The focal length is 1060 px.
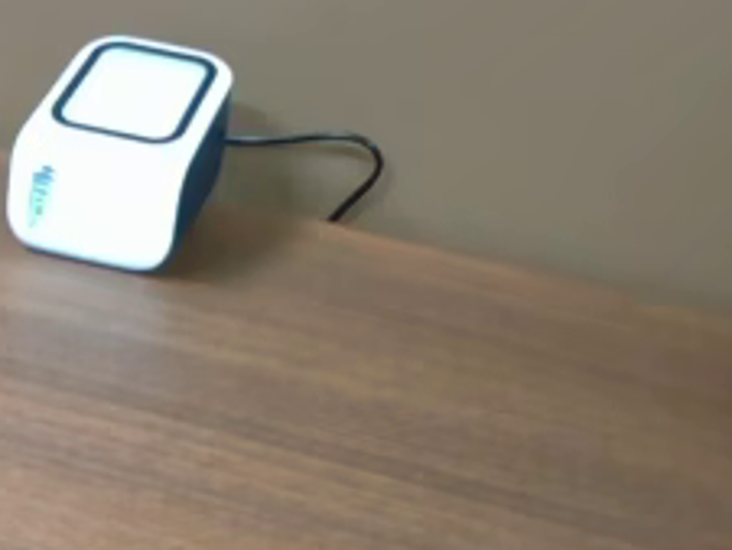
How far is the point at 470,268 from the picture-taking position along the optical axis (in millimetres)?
623

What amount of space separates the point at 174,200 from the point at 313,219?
131 millimetres

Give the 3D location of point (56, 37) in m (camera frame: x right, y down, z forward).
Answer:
(-0.190, -0.147, 0.659)

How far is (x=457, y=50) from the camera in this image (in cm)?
61.3

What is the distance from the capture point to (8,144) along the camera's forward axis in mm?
698

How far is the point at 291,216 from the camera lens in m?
0.65

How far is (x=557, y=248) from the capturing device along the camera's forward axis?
65.2 centimetres

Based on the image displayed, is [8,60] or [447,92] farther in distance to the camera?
[8,60]

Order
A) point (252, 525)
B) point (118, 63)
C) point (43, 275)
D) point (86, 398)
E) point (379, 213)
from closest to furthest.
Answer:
point (252, 525)
point (86, 398)
point (43, 275)
point (118, 63)
point (379, 213)

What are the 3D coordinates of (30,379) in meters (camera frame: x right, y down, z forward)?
(-0.142, 0.044, 0.456)

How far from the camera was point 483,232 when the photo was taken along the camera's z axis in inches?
25.87

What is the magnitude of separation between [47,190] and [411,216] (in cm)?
22.5

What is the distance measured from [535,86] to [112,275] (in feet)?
0.86

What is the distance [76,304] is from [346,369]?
135 mm

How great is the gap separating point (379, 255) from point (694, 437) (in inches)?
8.45

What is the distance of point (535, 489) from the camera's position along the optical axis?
44.0 centimetres

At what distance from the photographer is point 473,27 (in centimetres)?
60.5

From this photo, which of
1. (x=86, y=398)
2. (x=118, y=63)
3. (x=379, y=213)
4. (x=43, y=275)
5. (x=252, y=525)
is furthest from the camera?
(x=379, y=213)

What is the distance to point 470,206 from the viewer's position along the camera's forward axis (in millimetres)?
651

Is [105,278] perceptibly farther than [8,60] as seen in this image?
No

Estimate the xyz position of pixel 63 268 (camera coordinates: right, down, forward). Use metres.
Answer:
(-0.154, -0.004, 0.546)

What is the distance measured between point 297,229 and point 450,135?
0.11 m
